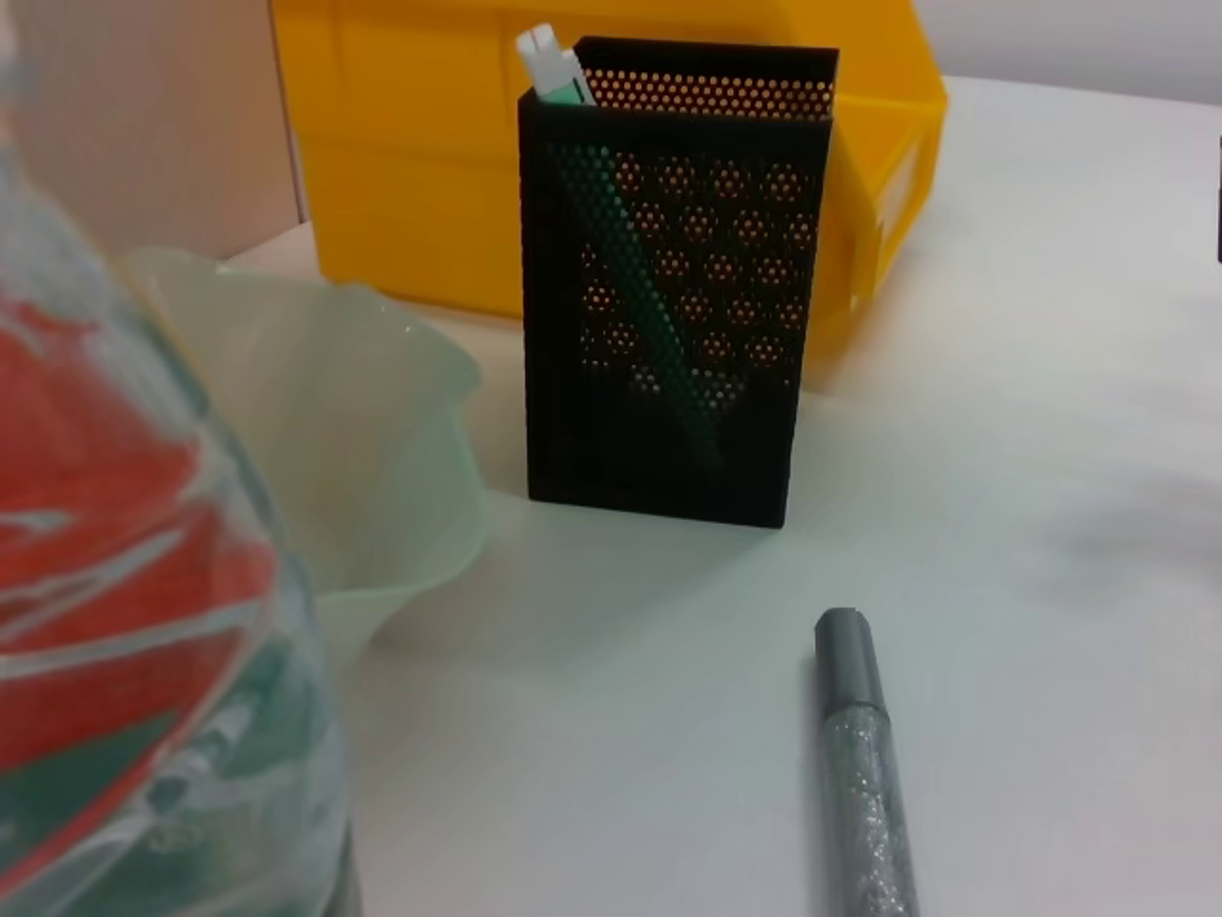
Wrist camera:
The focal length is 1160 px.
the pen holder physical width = 7.0 cm
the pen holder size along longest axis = 12.9 cm
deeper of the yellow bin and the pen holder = The yellow bin
